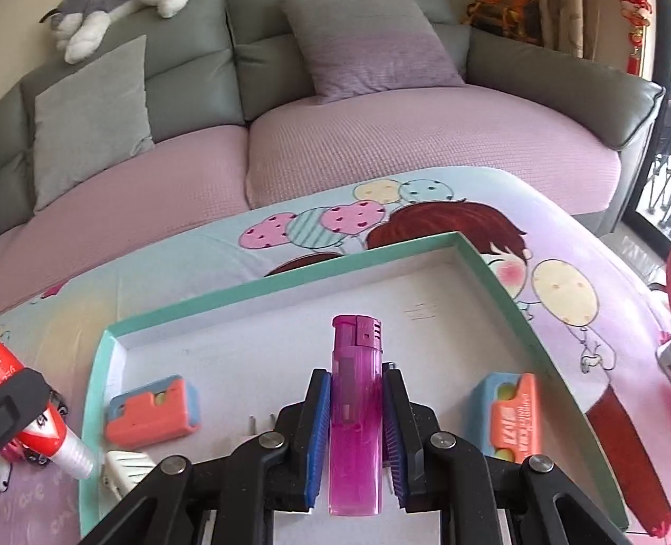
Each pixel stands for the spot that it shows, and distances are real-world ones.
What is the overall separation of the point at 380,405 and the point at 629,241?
1433 mm

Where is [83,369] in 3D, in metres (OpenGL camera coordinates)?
(-0.232, -0.082, -0.221)

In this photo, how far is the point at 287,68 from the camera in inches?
29.24

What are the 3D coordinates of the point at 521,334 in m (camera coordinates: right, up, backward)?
(0.114, -0.037, -0.173)

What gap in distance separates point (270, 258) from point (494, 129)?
0.462 m

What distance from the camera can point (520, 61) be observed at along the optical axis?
690mm

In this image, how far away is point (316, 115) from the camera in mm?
610

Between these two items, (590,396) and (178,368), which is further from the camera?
(178,368)

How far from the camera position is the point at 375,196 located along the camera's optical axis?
1.116 feet

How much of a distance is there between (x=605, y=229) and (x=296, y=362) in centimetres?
93.5

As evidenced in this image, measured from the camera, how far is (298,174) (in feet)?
1.465

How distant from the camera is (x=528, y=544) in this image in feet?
0.141

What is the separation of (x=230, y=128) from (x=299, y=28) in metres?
0.328

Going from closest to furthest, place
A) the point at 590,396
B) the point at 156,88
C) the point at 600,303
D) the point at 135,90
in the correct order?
the point at 590,396
the point at 600,303
the point at 135,90
the point at 156,88

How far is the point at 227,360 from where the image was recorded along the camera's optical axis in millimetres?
211

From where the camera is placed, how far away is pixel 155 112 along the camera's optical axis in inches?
27.79

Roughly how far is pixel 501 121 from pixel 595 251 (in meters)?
0.396

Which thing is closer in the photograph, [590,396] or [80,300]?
[590,396]

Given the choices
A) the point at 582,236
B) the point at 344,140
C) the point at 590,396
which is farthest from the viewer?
the point at 344,140

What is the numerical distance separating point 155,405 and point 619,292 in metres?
0.360

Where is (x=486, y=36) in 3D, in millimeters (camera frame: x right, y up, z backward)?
(503, 839, -817)

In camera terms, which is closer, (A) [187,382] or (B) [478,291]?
(A) [187,382]

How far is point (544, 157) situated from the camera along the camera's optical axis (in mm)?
465
